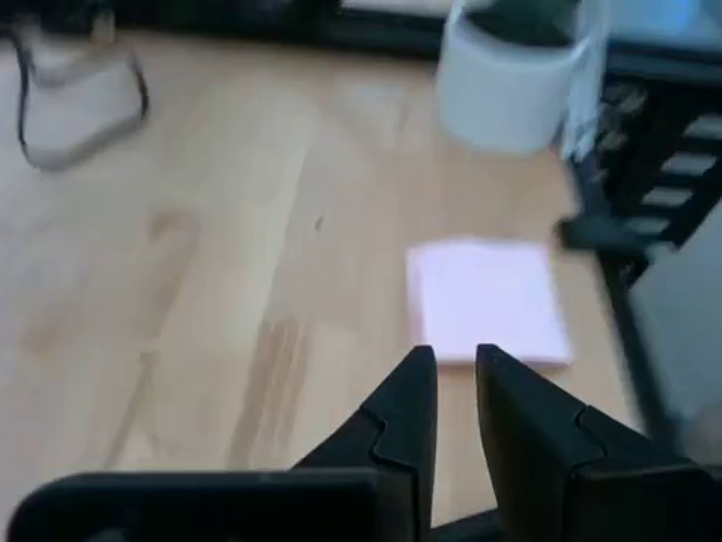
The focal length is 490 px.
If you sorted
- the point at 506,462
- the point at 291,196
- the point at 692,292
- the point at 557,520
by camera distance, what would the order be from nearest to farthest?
the point at 557,520
the point at 506,462
the point at 291,196
the point at 692,292

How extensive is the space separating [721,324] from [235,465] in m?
1.375

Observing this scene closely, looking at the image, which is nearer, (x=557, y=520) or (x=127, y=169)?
(x=557, y=520)

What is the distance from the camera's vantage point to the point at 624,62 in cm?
41.5

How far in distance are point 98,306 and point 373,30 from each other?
1.065 feet

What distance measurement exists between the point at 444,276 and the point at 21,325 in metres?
0.210

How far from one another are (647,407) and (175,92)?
0.382 m

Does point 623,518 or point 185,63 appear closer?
point 623,518

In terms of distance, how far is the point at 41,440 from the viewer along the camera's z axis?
0.211 metres

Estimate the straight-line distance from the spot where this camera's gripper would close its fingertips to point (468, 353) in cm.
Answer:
13.0

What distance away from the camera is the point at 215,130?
0.357 meters

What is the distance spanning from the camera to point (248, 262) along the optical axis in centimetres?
27.7

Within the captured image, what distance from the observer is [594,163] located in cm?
35.1

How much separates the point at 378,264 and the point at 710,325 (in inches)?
49.61

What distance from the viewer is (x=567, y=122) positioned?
1.134 ft

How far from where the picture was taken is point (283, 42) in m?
0.433

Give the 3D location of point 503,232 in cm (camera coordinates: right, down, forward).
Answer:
(8.9, -2.4, 29.9)

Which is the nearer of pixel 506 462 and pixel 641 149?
pixel 506 462

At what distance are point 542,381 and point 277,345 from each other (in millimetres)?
177

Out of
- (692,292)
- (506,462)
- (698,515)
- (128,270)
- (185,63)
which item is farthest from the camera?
(692,292)

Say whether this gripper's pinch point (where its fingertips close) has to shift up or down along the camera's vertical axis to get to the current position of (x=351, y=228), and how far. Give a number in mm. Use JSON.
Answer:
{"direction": "up", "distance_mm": 46}

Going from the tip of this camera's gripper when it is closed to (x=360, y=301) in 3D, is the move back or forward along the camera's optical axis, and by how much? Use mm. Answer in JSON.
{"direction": "forward", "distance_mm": 153}

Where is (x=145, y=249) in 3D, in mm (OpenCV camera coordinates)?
(-119, -12, 281)

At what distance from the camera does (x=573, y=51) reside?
0.312 metres

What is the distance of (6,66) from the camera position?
0.398m

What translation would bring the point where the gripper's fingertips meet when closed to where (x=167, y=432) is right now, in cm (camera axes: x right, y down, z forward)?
(-10.2, 4.9, 10.6)

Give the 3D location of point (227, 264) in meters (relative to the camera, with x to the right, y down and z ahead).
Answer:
(-0.073, -0.004, 0.276)
